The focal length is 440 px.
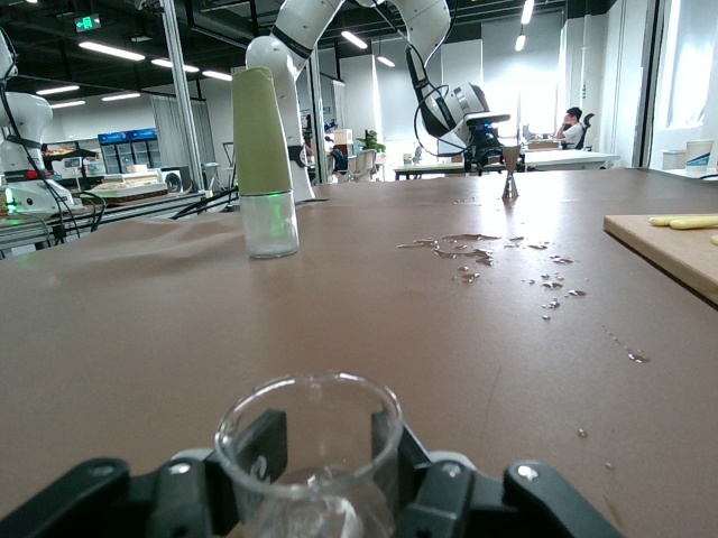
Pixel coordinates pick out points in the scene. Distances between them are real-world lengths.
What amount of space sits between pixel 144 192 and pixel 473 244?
5.606ft

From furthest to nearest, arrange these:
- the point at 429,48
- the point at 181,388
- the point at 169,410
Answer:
1. the point at 429,48
2. the point at 181,388
3. the point at 169,410

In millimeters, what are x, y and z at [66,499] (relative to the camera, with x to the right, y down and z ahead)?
(-64, 50, 93)

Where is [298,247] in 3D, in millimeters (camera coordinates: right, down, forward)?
(-86, -33, 597)

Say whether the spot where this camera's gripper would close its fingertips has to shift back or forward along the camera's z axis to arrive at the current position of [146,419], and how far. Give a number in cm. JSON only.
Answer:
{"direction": "forward", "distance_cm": 6.5}

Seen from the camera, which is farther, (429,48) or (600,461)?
(429,48)

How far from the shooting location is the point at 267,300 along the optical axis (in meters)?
0.408

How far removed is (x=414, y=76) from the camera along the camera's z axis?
3.593ft

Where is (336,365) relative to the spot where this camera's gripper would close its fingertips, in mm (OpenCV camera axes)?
(-6, 0, 110)

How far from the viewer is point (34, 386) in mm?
274

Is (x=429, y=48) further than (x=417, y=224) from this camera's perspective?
Yes

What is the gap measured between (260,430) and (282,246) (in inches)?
17.40

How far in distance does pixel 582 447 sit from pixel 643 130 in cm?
156.1

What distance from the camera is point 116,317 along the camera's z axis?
0.388m

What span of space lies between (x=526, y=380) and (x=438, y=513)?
0.169 metres

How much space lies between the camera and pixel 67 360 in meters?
0.308

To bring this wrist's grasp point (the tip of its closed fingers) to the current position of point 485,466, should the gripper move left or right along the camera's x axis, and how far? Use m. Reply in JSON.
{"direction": "right", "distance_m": 0.062}

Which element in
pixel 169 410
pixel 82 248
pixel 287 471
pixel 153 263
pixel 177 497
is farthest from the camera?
pixel 82 248

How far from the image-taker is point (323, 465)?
0.156 metres

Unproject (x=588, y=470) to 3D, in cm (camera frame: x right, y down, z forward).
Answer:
(9.0, 8.0, 17.2)

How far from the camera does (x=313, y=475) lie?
15.5 cm

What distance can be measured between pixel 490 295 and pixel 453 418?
0.609ft

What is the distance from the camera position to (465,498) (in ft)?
0.333

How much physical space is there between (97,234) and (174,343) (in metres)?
0.672

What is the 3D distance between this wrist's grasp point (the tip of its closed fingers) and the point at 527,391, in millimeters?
118

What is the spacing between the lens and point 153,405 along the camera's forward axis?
243 mm

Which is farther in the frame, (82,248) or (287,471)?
(82,248)
